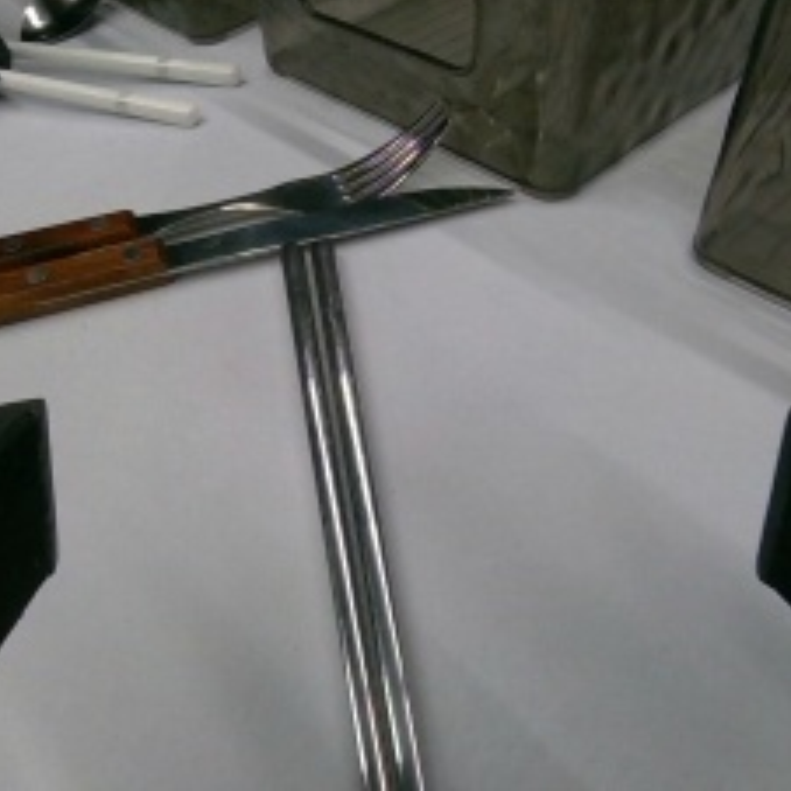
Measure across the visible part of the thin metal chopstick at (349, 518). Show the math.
Actual span ≈ 1.2 cm
Edges: (322, 523), (377, 514)
Span in pixels = √((377 - 322)² + (523 - 514)²) = 56 px
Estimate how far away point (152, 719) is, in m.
0.138
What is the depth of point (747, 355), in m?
0.187
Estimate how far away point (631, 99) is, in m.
0.232
